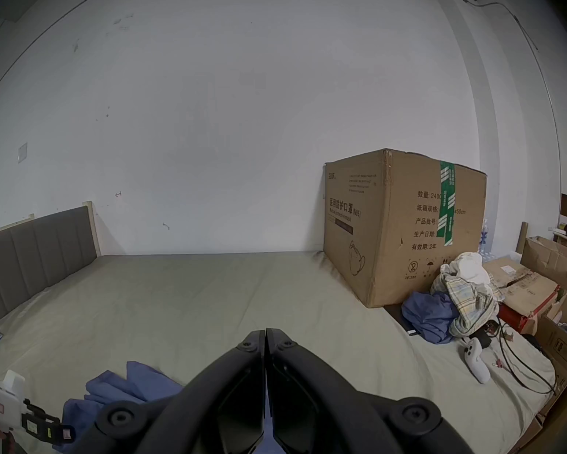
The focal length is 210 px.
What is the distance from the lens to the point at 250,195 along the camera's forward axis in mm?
1121

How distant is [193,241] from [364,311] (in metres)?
0.972

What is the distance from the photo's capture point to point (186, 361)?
379 mm

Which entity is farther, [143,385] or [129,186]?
[129,186]

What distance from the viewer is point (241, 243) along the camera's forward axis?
1.170 m

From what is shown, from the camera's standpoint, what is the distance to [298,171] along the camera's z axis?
3.672 feet

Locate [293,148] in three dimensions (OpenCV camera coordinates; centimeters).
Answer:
(5.9, -42.7, 108.9)

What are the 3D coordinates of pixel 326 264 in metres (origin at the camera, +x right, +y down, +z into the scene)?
(0.208, 0.181, 0.983)

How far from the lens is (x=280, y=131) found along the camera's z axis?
1061mm

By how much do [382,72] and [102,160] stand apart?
188.6 cm

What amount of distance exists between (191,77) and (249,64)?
34.2cm

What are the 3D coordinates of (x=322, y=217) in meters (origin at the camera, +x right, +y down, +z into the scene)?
(0.225, -0.057, 1.186)

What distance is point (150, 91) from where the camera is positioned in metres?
0.916

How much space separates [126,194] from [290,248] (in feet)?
3.533

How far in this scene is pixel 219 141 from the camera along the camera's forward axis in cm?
104.1

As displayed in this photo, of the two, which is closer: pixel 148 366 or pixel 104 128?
pixel 148 366

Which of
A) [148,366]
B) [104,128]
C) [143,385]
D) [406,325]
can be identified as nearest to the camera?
[143,385]

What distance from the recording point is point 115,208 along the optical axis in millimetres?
1040

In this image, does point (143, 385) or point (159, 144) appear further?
point (159, 144)

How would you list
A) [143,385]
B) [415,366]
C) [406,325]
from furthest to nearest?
[406,325], [415,366], [143,385]

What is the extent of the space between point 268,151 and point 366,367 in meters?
1.044

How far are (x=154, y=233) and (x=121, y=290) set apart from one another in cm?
51.6

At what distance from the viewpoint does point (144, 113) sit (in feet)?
3.098
